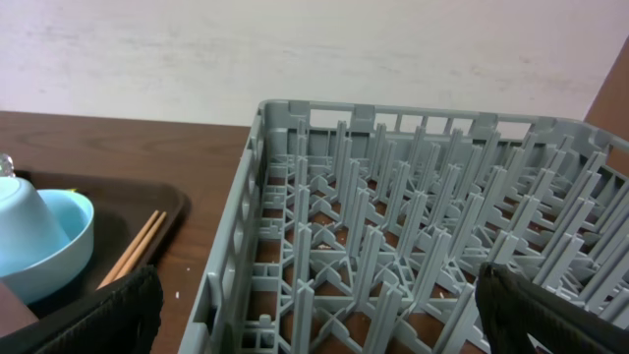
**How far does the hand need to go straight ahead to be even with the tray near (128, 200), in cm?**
26.6 centimeters

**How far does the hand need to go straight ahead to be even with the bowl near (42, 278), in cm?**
12.2 centimeters

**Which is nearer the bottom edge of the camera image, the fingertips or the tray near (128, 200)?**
The fingertips

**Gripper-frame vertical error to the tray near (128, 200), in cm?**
11.6 centimeters down

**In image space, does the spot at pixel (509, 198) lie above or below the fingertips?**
Above

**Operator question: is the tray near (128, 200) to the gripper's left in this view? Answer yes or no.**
Yes

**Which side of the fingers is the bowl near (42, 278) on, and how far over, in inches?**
8.5 inches to the left

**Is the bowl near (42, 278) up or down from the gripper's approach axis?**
Down

